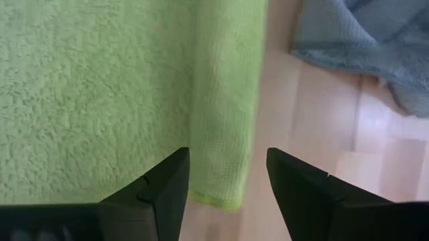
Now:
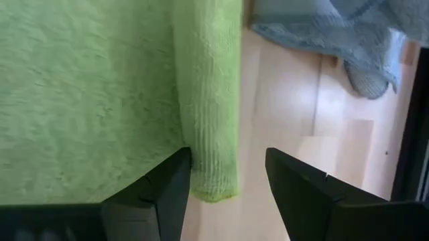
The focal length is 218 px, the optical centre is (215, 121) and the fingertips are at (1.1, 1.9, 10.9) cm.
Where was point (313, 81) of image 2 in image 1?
[352, 98]
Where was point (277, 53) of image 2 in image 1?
[317, 74]
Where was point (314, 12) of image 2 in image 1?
[347, 38]
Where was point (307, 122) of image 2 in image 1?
[346, 139]
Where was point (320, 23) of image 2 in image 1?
[354, 47]
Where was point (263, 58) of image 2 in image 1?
[303, 78]
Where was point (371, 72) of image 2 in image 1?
[417, 90]
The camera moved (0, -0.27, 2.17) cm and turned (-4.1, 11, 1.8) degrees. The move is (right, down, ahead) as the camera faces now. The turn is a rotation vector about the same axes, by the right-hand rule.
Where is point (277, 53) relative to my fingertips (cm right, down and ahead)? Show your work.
Match in image 1: (317, 74)
Lens distortion: small
Corrected for the turn = (317, 74) rotated by (4.1, -11, -1.8) degrees = (269, 59)
Disparity in x = 269 - 277 = -8 px, too small to triangulate
Estimated depth ≈ 13.8 cm
Right of the camera = (x - centre x) * depth / focal length = (277 - 215) * 13.8 / 218 = 3.9 cm
Down from the camera = (y - centre y) * depth / focal length = (53 - 121) * 13.8 / 218 = -4.3 cm
From the fingertips = (right, down, depth) - fingertips = (3.9, -4.3, 13.8) - (1.1, 1.9, 10.9) = (2.8, -6.2, 2.9) cm
Would closing now pinch that exact spot? no
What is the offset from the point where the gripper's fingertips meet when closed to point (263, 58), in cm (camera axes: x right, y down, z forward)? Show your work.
Match in image 1: (303, 78)
Lens distortion: small
Corrected for the turn = (303, 78) rotated by (4.1, -11, -1.8) degrees = (257, 62)
Disparity in x = 257 - 263 = -6 px, too small to triangulate
Estimated depth ≈ 13.4 cm
Right of the camera = (x - centre x) * depth / focal length = (263 - 215) * 13.4 / 218 = 3.0 cm
Down from the camera = (y - centre y) * depth / focal length = (58 - 121) * 13.4 / 218 = -3.9 cm
From the fingertips = (right, down, depth) - fingertips = (3.0, -3.9, 13.4) - (1.1, 1.9, 10.9) = (1.9, -5.8, 2.5) cm
Would closing now pinch that exact spot? no
